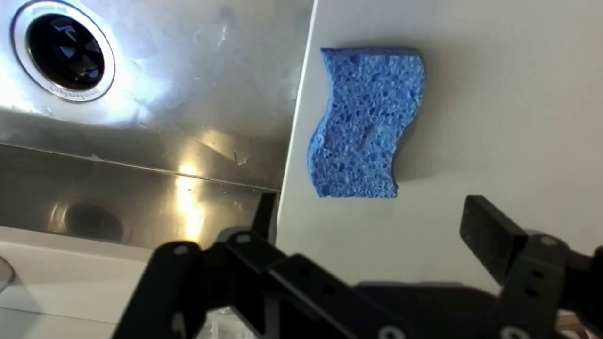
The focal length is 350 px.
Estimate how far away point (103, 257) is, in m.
0.333
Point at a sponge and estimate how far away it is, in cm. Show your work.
Position in the image: (368, 123)
Edges: (355, 196), (375, 48)
Size in the image = √((375 − 355)² + (196 − 48)²) = 149 px
Physical size ≈ 10.5 cm
Depth = focal length × physical size / size in the image = 350 × 10.5 / 149 = 24.7 cm
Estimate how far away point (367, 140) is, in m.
0.244
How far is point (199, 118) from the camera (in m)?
0.441
